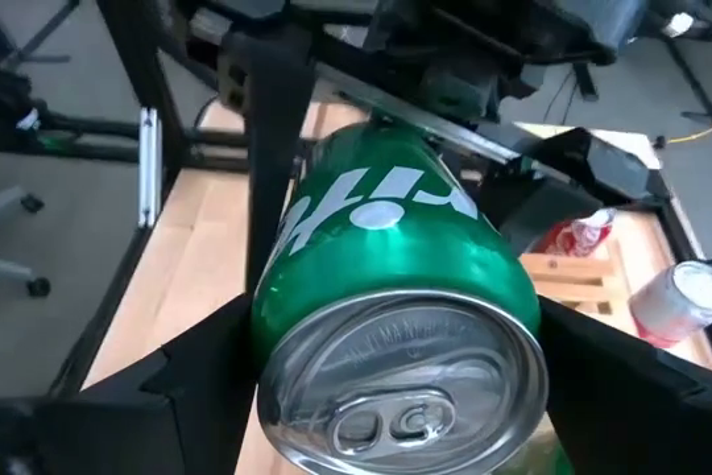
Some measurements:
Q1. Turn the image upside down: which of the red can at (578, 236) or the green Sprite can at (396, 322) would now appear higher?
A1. the green Sprite can

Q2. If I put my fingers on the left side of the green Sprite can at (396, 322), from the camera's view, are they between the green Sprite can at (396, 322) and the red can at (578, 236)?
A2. no

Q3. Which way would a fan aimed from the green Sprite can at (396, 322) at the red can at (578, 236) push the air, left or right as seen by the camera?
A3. right

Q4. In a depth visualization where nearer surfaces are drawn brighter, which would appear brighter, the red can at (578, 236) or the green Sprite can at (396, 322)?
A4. the green Sprite can

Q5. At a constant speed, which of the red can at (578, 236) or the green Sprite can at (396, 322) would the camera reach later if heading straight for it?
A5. the red can

